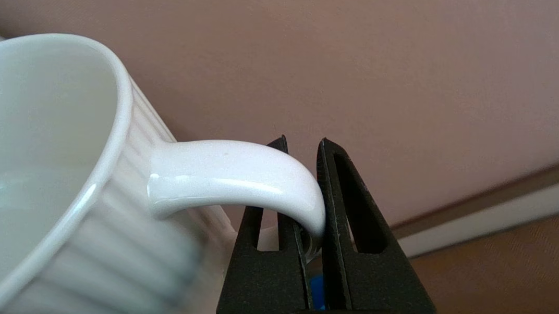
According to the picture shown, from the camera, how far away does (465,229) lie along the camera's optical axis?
0.405m

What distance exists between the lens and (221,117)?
338 millimetres

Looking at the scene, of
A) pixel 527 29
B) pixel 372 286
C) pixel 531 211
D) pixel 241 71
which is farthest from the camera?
pixel 531 211

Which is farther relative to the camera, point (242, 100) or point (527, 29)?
point (242, 100)

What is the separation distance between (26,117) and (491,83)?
296 mm

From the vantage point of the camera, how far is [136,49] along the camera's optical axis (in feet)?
0.925

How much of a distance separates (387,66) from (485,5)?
0.074 m

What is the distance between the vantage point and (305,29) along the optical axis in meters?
0.249

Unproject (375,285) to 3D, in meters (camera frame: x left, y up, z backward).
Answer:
(-0.021, -0.028, -0.072)

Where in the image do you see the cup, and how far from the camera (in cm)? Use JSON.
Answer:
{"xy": [38, 180], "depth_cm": 12.6}

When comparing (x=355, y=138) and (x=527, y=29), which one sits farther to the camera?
(x=355, y=138)

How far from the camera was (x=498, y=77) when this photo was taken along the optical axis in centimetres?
25.7

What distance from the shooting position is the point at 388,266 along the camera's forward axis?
76mm

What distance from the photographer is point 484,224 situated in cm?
38.8

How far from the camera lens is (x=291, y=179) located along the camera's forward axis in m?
0.083

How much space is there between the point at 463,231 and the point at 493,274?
0.197 ft

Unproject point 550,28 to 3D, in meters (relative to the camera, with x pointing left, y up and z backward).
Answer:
(-0.180, 0.085, -0.220)

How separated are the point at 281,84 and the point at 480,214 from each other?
0.902 ft
